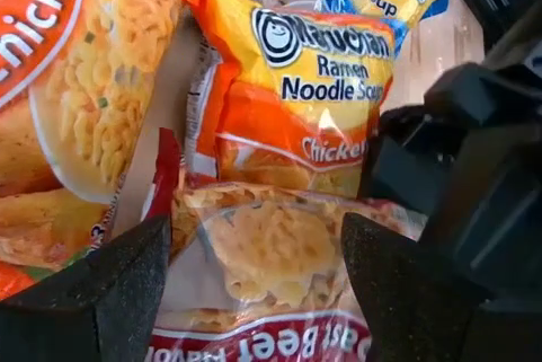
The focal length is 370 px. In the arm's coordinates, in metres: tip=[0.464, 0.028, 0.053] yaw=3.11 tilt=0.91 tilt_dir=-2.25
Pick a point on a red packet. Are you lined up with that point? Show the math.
Red packet: pixel (274, 261)
Going straight down, the gripper lands at: (234, 230)
Offset right in the image ~ 0.013 m
Offset up in the image ~ -0.009 m
Image right, in the arm's axes = (cos(yaw), sin(yaw)) = (cos(3.11), sin(3.11)) = (-1.000, 0.032)
Image up, in the arm's axes = (-sin(yaw), cos(yaw)) = (-0.032, -1.000)
Move = offset right * image right + offset up * image up = 0.013 * (-1.000, 0.032) + (-0.009) * (-0.032, -1.000) = (-0.013, 0.009) m
New position = tip + move = (0.464, 0.028) + (-0.013, 0.009) = (0.451, 0.037) m
Length of the move = sqrt((-0.013)**2 + 0.009**2) = 0.016 m
Lined up (within 0.02 m)? 0.016 < 0.02, so yes
